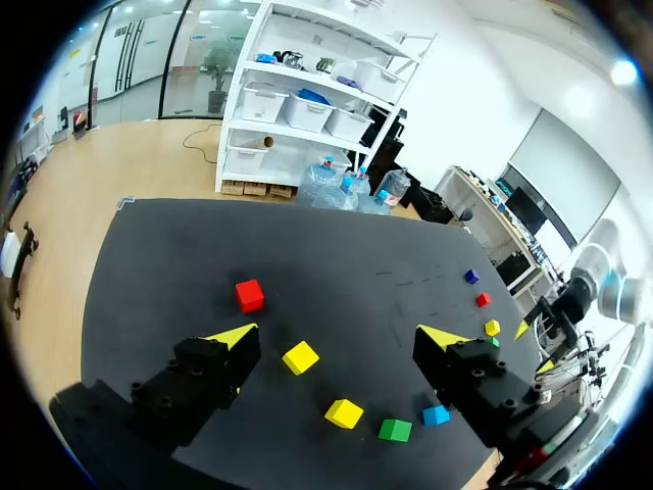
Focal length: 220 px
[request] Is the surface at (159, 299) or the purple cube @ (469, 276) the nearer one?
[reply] surface at (159, 299)
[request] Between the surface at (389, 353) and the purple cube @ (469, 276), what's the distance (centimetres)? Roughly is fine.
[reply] 40
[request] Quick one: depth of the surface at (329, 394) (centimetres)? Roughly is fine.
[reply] 23
